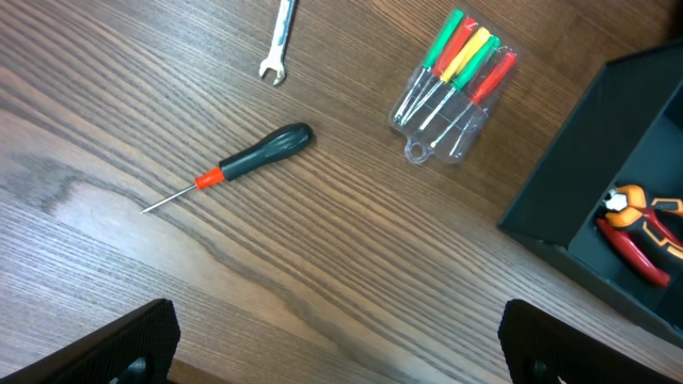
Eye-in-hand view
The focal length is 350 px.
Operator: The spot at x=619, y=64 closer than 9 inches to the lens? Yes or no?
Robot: no
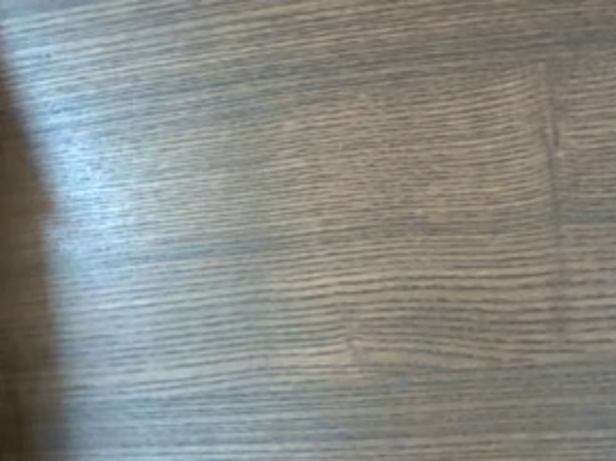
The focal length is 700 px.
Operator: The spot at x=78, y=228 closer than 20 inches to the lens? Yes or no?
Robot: yes
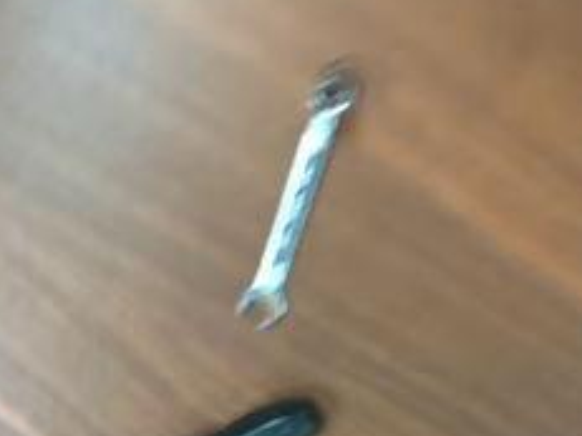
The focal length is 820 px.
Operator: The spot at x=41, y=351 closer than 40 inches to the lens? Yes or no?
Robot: yes
